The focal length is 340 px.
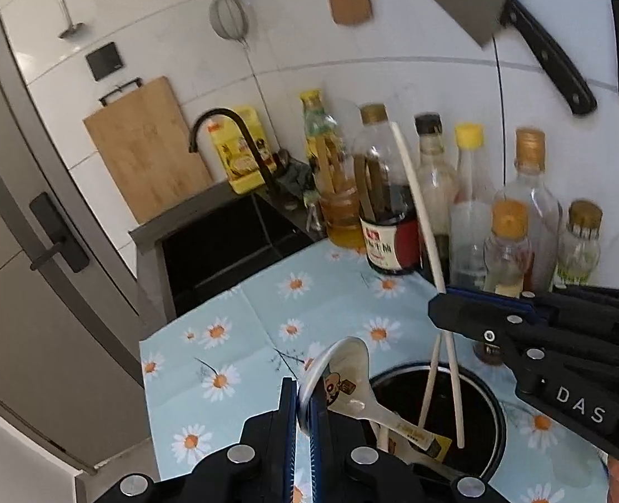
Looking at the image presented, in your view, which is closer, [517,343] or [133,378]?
[517,343]

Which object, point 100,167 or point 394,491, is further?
point 100,167

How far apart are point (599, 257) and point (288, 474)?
0.368m

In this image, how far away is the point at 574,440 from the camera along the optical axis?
24.3cm

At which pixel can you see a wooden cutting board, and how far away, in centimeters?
(148, 148), 86.4 centimeters

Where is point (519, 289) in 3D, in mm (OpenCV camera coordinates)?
(211, 31, 298)

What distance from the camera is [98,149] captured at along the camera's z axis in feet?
2.614

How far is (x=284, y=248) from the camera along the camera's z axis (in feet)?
3.400

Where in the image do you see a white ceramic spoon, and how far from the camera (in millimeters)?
(345, 375), 136 millimeters

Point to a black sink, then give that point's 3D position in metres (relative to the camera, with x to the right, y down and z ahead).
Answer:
[225, 247], at (-0.254, -0.015, 1.020)

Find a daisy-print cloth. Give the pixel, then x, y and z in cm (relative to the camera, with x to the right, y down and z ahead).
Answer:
(247, 331), at (-9.8, 12.5, 52.5)

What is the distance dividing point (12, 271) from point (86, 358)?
17.57 inches

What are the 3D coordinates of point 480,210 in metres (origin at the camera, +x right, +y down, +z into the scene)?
(0.200, -0.054, 0.368)

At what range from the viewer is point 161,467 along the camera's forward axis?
355mm

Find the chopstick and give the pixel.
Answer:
(420, 208)

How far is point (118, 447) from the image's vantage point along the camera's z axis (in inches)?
49.87

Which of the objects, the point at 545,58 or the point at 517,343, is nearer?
the point at 517,343

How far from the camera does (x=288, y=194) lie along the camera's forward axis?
0.903 meters

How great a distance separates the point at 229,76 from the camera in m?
0.900

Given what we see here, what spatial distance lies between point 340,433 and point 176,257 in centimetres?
94.4

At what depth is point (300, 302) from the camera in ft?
1.792

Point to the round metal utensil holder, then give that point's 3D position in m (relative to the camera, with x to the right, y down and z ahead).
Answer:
(497, 420), at (0.116, 0.098, 0.167)

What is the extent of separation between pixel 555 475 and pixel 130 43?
1.197 m
